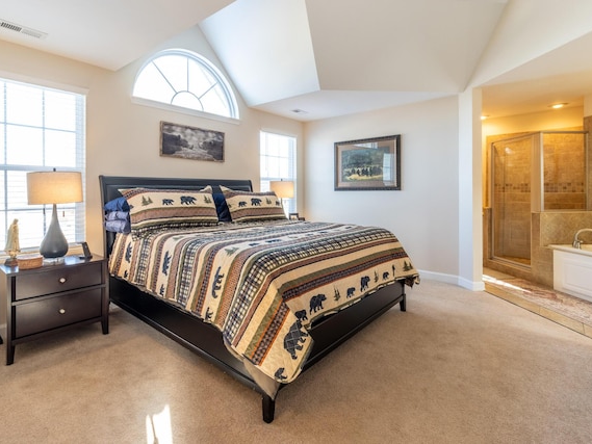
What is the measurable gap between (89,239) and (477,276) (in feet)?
14.1

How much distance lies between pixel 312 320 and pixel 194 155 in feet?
9.16

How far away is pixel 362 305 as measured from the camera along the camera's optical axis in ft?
8.14

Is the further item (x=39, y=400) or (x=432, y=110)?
(x=432, y=110)

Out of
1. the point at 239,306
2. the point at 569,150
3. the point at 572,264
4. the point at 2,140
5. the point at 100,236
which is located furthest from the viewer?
the point at 569,150

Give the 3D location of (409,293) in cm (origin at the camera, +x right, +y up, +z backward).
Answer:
(131, -83, -378)

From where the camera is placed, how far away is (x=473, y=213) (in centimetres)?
390

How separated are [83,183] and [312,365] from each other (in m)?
2.63

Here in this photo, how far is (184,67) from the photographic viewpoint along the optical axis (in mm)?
3820

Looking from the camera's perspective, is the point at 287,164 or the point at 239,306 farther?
the point at 287,164

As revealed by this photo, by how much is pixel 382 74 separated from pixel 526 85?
166cm

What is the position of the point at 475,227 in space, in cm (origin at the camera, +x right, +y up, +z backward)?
(213, -6, -393)

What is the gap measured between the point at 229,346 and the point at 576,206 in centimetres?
509

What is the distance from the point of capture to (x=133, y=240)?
264 cm

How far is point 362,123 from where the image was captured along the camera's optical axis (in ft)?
16.0

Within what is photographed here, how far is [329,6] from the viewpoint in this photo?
3003 mm

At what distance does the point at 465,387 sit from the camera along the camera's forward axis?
1.94m

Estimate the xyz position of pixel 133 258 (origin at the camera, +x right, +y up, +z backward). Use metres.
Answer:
(-1.34, -0.30, -2.59)

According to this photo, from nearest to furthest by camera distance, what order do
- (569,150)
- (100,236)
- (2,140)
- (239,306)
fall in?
(239,306), (2,140), (100,236), (569,150)

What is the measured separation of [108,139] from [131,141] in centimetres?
23

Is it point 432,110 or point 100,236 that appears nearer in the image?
point 100,236

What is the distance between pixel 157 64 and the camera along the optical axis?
355 centimetres

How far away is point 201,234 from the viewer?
2.45 meters
